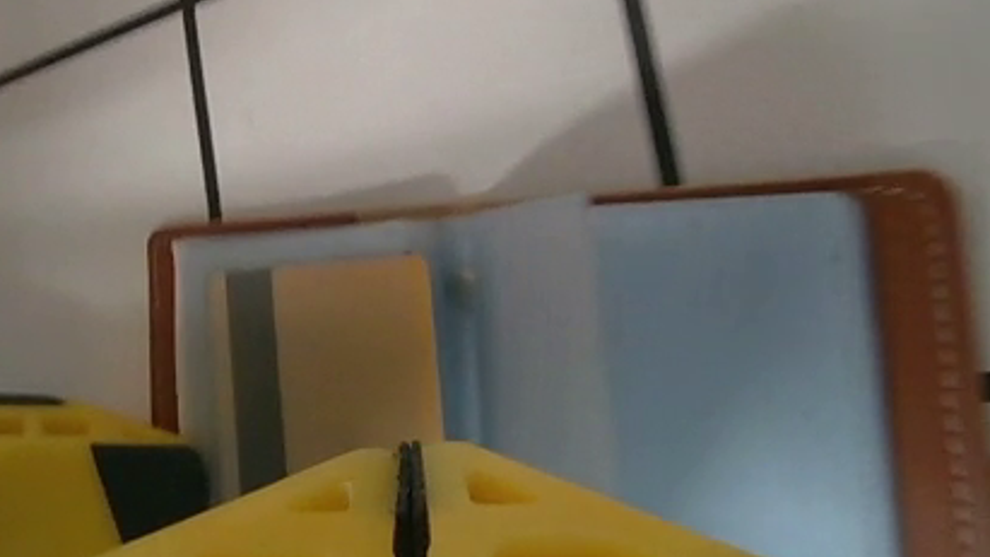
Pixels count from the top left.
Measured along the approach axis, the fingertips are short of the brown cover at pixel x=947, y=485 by 26mm.
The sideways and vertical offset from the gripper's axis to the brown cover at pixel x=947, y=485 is 73mm right and 26mm down.
